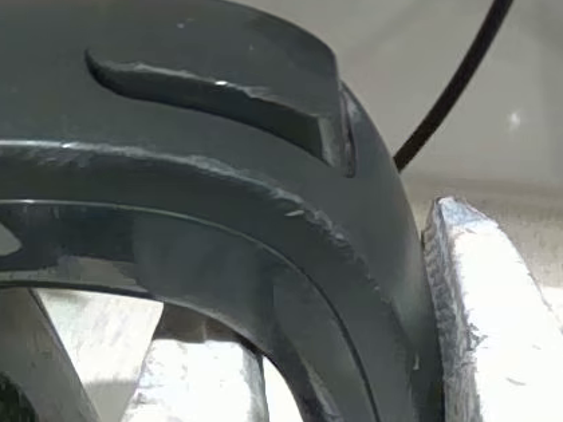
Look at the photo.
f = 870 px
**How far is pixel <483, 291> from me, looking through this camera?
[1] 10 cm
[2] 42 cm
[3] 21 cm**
1

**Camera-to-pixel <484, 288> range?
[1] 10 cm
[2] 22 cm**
1

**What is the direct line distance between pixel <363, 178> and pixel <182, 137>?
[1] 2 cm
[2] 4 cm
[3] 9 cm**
1

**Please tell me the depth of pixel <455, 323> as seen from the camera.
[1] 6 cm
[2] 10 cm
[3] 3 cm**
2

